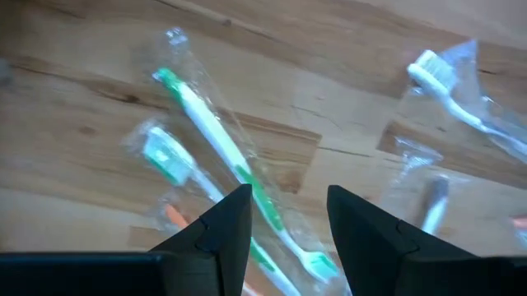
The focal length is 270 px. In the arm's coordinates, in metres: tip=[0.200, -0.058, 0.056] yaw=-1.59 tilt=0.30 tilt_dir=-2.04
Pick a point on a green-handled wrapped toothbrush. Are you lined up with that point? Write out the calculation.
Green-handled wrapped toothbrush: at (235, 164)
Spot straight below the gripper: (261, 147)
Offset right in the image ≈ -0.015 m
Offset up in the image ≈ -0.009 m
Image right, in the arm's axes = (cos(yaw), sin(yaw)) = (cos(-1.59), sin(-1.59)) = (-0.019, -1.000)
Image up, in the arm's axes = (-sin(yaw), cos(yaw)) = (1.000, -0.019)
Move = offset right * image right + offset up * image up = -0.015 * (-0.019, -1.000) + (-0.009) * (1.000, -0.019) = (-0.009, 0.015) m
New position = tip + move = (0.200, -0.058) + (-0.009, 0.015) = (0.191, -0.043) m
Length of the move = sqrt((-0.009)^2 + 0.015^2) = 0.017 m
Lined up (within 0.02 m)? 0.017 < 0.02, so yes
